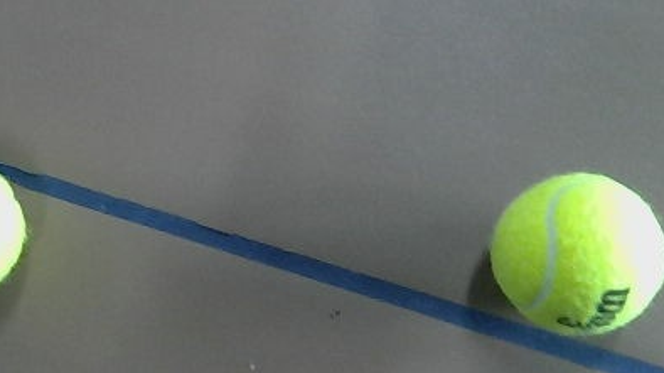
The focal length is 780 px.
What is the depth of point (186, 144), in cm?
40.3
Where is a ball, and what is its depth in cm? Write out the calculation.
Position in the image: (578, 245)
Endpoints: (507, 298), (651, 211)
Span in the image = √((651 − 507)² + (298 − 211)²) = 168 px
Physical span ≈ 6.6 cm
Depth = focal length × physical span / span in the image = 780 × 6.6 / 168 = 30.6 cm
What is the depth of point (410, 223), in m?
0.382
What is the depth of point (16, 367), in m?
0.402
